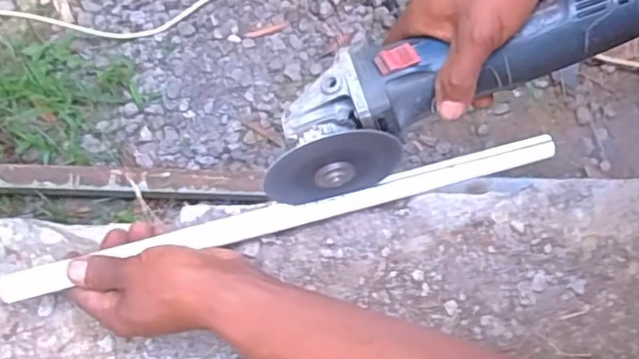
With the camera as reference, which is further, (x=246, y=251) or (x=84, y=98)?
(x=84, y=98)

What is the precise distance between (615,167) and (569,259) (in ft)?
2.04

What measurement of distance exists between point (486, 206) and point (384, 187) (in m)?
0.08

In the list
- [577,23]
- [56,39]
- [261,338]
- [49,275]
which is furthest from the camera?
[56,39]

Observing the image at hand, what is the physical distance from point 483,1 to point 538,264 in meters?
0.20

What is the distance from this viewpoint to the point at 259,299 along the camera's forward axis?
386 millimetres

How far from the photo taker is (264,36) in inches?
43.70

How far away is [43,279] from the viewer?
45.6cm

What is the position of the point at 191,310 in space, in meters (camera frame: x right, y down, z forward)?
(-0.081, 0.083, 0.394)

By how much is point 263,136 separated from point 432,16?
65.2 cm

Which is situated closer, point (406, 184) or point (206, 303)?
point (206, 303)

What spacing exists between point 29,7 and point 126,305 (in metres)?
0.95

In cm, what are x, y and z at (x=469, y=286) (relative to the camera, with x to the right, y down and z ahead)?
(11.4, 8.1, 47.1)

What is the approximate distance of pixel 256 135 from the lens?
3.429 feet

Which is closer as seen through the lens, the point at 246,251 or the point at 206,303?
the point at 206,303

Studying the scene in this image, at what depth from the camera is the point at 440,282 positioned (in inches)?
18.63

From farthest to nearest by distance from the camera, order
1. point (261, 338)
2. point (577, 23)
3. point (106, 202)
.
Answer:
1. point (106, 202)
2. point (577, 23)
3. point (261, 338)

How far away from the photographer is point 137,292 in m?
0.41

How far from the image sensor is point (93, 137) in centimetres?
104.0

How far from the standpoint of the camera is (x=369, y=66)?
424mm

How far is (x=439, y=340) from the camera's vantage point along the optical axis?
33.9 cm

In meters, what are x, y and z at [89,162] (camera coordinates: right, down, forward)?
(-0.377, -0.028, 1.027)

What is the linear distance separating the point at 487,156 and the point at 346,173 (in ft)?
0.42
